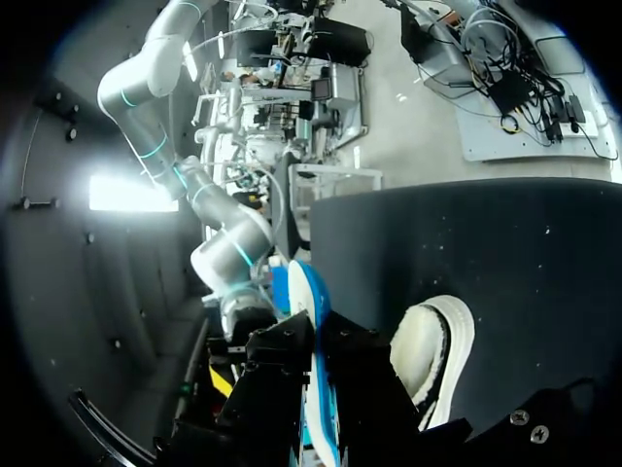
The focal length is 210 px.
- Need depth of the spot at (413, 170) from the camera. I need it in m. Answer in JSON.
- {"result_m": 1.12}
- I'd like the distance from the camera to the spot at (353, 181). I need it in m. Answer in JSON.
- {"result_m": 1.80}
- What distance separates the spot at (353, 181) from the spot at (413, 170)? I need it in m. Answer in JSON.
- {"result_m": 0.74}
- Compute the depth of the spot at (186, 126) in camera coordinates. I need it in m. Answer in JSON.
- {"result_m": 3.57}
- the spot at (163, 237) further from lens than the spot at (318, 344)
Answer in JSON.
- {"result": true}
